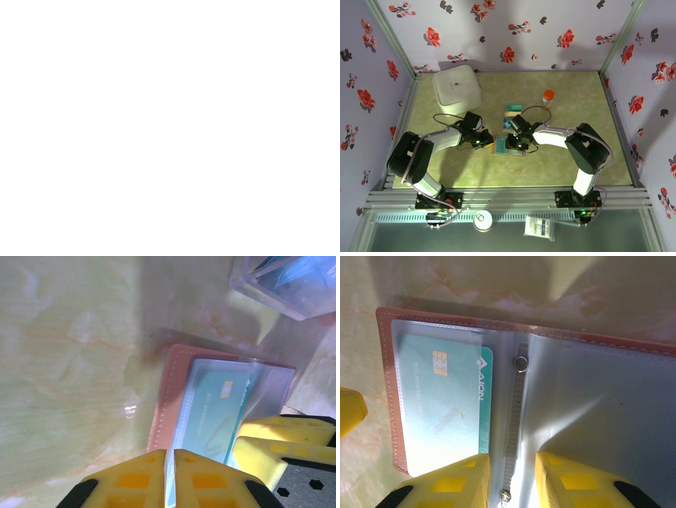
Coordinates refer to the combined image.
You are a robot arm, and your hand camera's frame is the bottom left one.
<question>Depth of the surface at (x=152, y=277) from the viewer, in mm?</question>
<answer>The surface at (x=152, y=277) sits about 87 millimetres away.</answer>
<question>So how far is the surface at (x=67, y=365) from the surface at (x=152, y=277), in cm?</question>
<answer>That's roughly 5.1 centimetres.</answer>
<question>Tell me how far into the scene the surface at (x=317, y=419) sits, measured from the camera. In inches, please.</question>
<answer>6.2 inches.</answer>
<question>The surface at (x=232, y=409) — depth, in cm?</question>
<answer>Around 13.7 centimetres.</answer>
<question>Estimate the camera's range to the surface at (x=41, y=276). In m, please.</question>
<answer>0.064 metres, roughly.</answer>
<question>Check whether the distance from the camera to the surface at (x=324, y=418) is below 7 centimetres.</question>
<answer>No.</answer>
